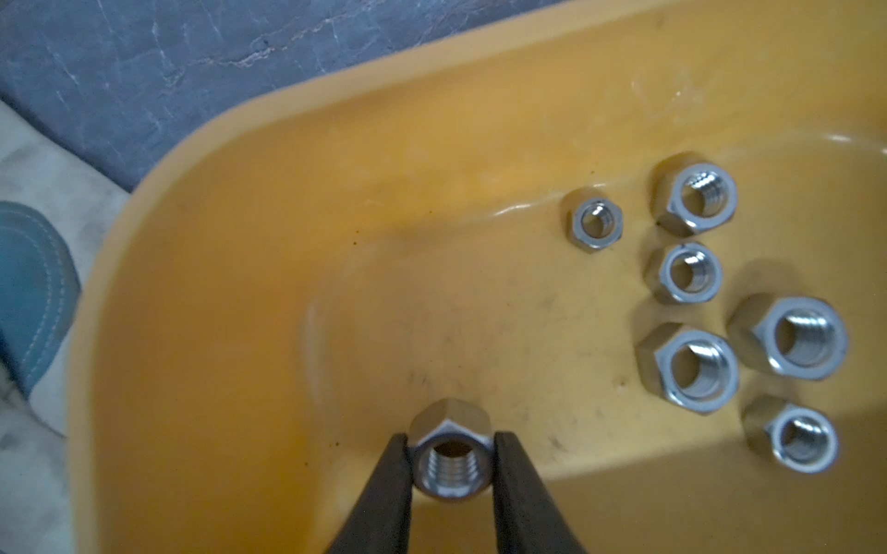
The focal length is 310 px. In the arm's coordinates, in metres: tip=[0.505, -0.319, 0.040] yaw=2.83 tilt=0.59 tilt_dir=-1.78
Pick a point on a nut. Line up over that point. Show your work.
Nut: at (688, 366)
Spot straight below the gripper: (447, 449)
Offset right in the image: about 0.079 m
Offset up in the image: about 0.021 m
Image right, in the arm's axes = (cos(yaw), sin(yaw)) = (cos(2.83), sin(2.83)) = (-0.952, 0.307)
Image up, in the arm's axes = (-sin(yaw), cos(yaw)) = (-0.307, -0.952)
Move = offset right * image right + offset up * image up = 0.079 * (-0.952, 0.307) + 0.021 * (-0.307, -0.952) = (-0.082, 0.004) m
Target = tip + move = (0.505, -0.319) + (-0.082, 0.004) = (0.423, -0.315) m
Distance to move = sqrt((-0.082)^2 + 0.004^2) = 0.082 m
Lined up already (within 0.02 m)? 0.082 >= 0.02, so no
